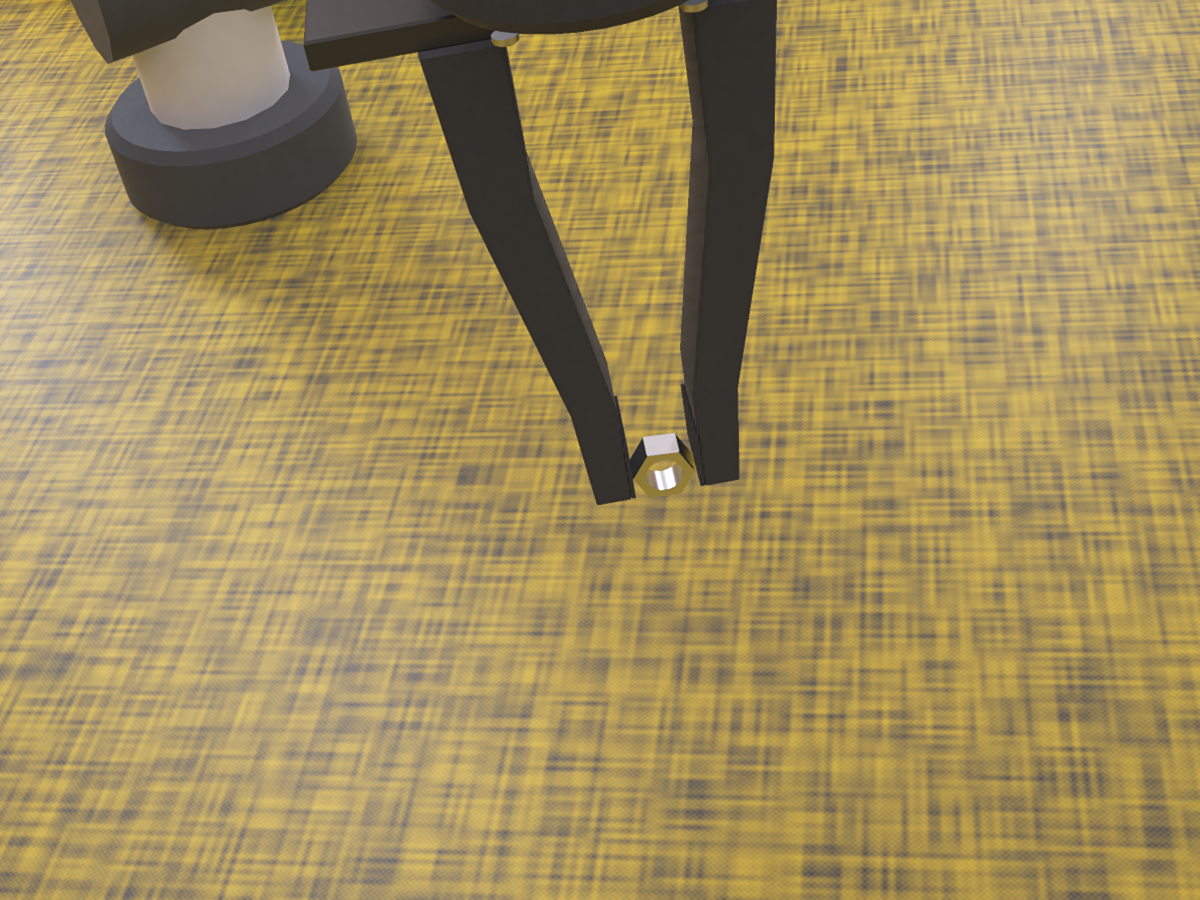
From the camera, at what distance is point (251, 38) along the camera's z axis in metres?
0.635

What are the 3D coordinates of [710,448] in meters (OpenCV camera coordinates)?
(0.025, 0.000, 0.377)

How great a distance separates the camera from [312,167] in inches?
25.76

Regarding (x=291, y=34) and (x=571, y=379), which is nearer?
(x=571, y=379)

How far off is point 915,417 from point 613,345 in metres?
0.107

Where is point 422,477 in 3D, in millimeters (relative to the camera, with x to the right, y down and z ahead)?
(-56, 9, 530)

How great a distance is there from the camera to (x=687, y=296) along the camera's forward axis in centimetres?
36.8

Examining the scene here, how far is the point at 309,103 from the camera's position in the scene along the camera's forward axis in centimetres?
65.2

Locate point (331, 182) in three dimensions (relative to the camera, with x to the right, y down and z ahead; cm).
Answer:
(-10.5, -10.5, 66.6)

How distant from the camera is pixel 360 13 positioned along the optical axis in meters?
0.316

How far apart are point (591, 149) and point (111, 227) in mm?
192

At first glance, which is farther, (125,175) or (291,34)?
(291,34)

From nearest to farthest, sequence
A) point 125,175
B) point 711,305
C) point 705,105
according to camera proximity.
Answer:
point 705,105
point 711,305
point 125,175

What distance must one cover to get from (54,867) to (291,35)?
1.489ft

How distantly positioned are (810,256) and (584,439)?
0.243m

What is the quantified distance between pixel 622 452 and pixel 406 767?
121 mm

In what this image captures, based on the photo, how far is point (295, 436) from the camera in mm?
554

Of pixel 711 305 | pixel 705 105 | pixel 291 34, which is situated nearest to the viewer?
pixel 705 105

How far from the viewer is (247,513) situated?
1.733ft

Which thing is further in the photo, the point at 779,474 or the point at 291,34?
the point at 291,34

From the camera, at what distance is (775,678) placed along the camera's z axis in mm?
450

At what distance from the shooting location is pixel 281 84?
2.158ft

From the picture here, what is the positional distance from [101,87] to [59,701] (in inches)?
14.78
